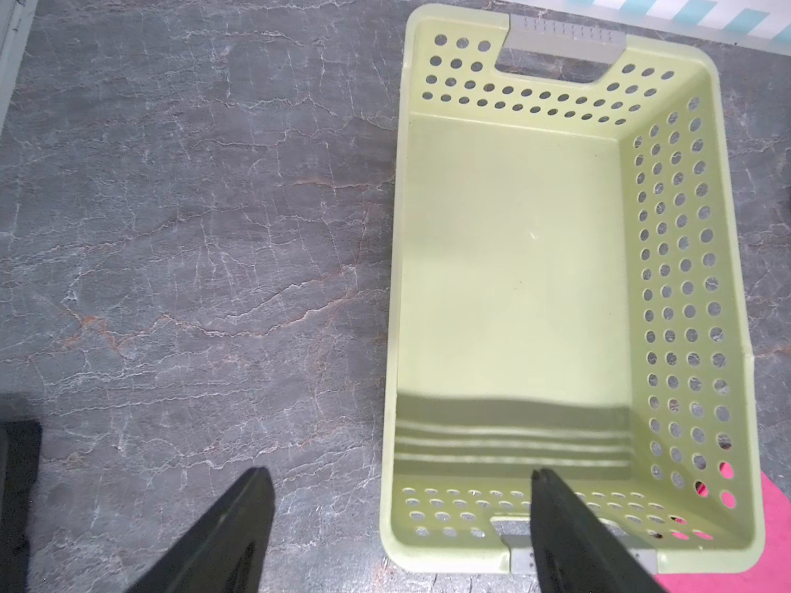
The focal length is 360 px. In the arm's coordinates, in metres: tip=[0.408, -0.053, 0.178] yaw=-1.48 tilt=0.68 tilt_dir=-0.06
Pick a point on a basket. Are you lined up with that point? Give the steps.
Basket: pixel (681, 201)
Going straight down, the gripper lands at: (367, 413)
Error right in the picture ≈ 0.226 m
Error up in the picture ≈ 0.139 m
Picture right, in the arm's axes = (cos(yaw), sin(yaw)) = (cos(-1.48), sin(-1.48)) = (0.091, -0.996)
Picture up, in the arm's axes = (-sin(yaw), cos(yaw)) = (0.996, 0.091)
Move = error right × picture right + error up × picture up = 0.226 × (0.091, -0.996) + 0.139 × (0.996, 0.091) = (0.159, -0.212) m
New position = tip + move = (0.408, -0.053) + (0.159, -0.212) = (0.567, -0.265) m
Length of the move = √(0.159² + (-0.212)²) = 0.265 m
Lined up (within 0.02 m)? 0.265 ≥ 0.02, so no
